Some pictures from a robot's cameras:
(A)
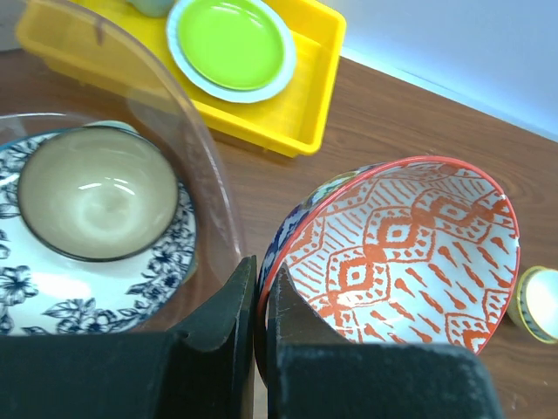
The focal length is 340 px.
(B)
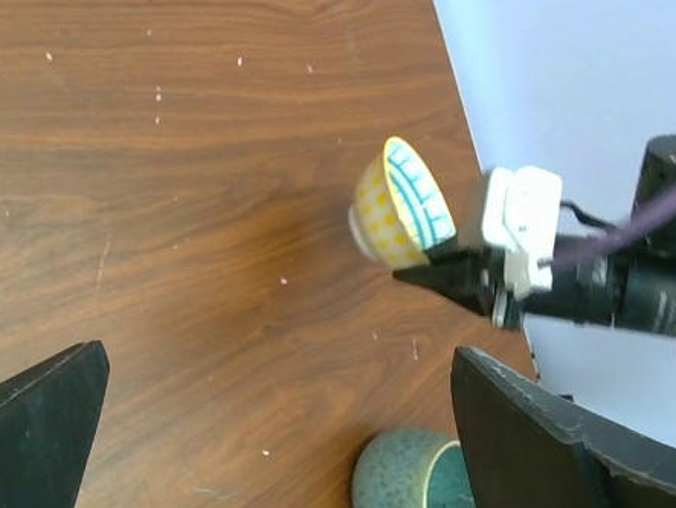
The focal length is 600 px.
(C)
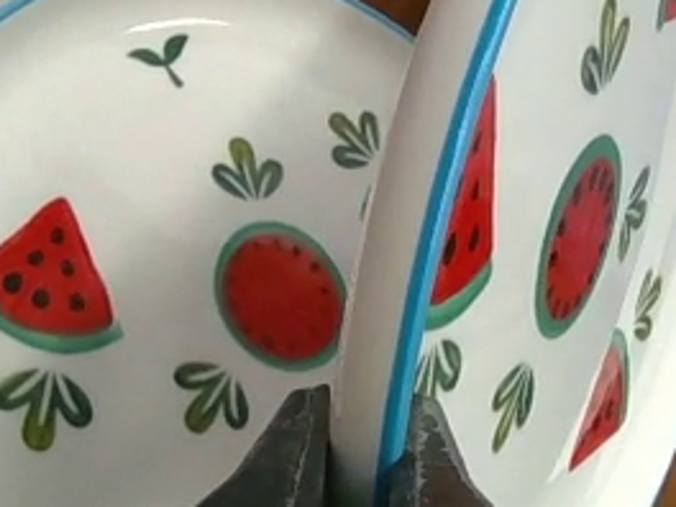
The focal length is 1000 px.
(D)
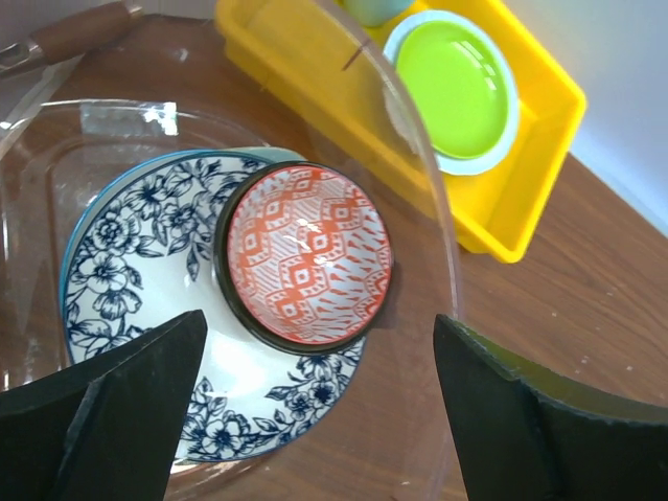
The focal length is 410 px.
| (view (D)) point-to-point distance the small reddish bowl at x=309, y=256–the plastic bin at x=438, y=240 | 0.099 metres |
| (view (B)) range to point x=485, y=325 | 0.720 metres |
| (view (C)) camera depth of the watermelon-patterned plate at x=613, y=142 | 0.206 metres |
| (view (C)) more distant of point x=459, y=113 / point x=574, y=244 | Point x=574, y=244 |
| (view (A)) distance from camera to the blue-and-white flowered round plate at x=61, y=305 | 0.314 metres |
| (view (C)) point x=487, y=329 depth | 0.177 metres |
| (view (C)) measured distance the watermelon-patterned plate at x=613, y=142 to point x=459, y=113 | 0.105 metres |
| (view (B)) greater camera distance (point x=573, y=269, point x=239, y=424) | Point x=239, y=424 |
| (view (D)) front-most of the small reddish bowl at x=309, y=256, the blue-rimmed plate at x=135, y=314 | The blue-rimmed plate |
